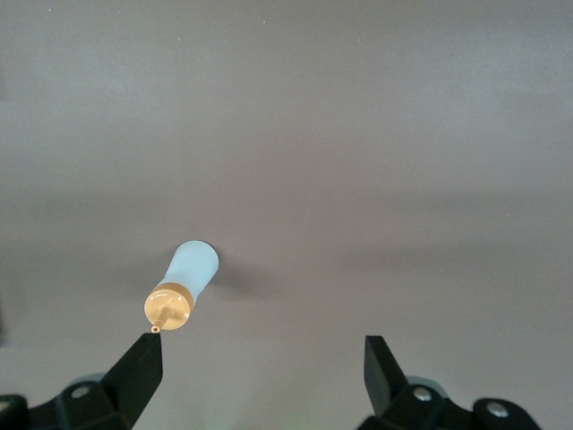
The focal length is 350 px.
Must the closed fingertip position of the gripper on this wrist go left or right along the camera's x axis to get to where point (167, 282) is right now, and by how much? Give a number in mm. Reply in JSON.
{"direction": "left", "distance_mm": 134}

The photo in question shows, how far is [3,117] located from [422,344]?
743mm

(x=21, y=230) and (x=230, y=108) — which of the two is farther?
(x=21, y=230)

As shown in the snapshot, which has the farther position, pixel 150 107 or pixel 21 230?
pixel 21 230

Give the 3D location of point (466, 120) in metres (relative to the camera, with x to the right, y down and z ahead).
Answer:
(0.256, -0.138, 0.494)

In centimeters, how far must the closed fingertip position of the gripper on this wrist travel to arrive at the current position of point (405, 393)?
7.4

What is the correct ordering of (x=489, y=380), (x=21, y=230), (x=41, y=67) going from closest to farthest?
1. (x=41, y=67)
2. (x=21, y=230)
3. (x=489, y=380)

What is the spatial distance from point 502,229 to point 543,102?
0.191 meters

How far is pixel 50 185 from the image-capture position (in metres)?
0.523

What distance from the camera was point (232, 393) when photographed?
0.619 meters

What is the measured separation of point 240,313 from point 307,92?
36.2 centimetres

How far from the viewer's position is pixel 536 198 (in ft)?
1.716

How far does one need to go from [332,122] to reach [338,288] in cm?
26.0

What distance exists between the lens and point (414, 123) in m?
0.496

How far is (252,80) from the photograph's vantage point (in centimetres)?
48.2

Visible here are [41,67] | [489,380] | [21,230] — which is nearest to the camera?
[41,67]

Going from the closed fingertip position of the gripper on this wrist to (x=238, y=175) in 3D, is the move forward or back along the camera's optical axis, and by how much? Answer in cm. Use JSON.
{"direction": "forward", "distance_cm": 35.3}

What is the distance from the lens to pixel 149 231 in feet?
1.772

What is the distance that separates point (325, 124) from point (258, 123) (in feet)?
0.316

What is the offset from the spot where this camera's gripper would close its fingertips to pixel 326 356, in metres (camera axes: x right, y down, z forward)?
(0.076, 0.183, 0.433)

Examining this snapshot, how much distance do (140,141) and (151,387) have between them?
438 millimetres

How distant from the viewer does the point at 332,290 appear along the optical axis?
0.564 m

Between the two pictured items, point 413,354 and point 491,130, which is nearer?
point 491,130

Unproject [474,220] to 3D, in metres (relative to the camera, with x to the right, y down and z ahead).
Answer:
(0.288, 0.007, 0.533)

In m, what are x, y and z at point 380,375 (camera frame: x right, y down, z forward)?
(0.032, 0.056, 0.122)

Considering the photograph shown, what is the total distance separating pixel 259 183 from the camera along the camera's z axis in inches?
20.44

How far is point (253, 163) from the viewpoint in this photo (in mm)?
512
